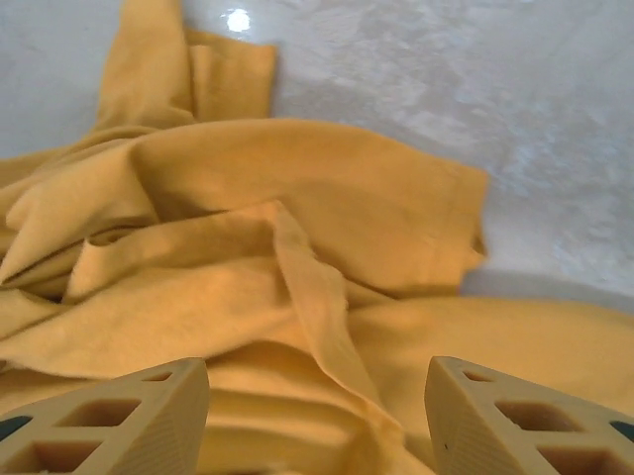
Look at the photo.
Based on this photo, what's the distance between the surface at column 470, row 258 and the surface at column 107, row 304 (m)?
Measured point to point, the surface at column 470, row 258 and the surface at column 107, row 304 are 0.17 metres apart.
How do the surface at column 614, row 314 and the surface at column 107, row 304 compare, which is closer to the camera?
Of the surface at column 107, row 304 and the surface at column 614, row 314, the one nearer the lens is the surface at column 107, row 304.
How far off is the surface at column 306, row 256 from the surface at column 532, row 311 (m)?
The distance from the surface at column 532, row 311 to the surface at column 306, row 256 is 0.12 metres.
Please determine how far apart the surface at column 303, row 358 and the surface at column 614, row 314 are. Use m.
Taking depth into account, the surface at column 303, row 358 and the surface at column 614, row 314 are 0.16 metres apart.
